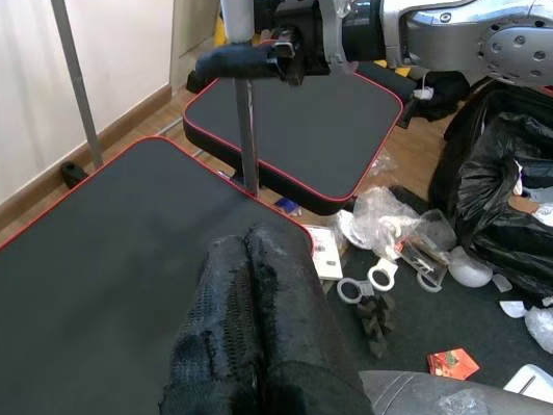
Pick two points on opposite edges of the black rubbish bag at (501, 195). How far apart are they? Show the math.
True size ≈ 41.2 cm
Edges: (501, 112), (501, 273)
Size in pixels = 273 − 112 = 161 px
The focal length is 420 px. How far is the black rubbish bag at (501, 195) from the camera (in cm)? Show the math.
Distance from the camera = focal length × true size ÷ size in pixels = 420 × 41.2 ÷ 161 = 107.5 cm
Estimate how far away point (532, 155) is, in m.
1.111
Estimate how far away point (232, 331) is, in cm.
6.8
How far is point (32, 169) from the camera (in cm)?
96.3
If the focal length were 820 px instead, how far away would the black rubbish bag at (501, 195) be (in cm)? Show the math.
Distance from the camera = focal length × true size ÷ size in pixels = 820 × 41.2 ÷ 161 = 209.8 cm
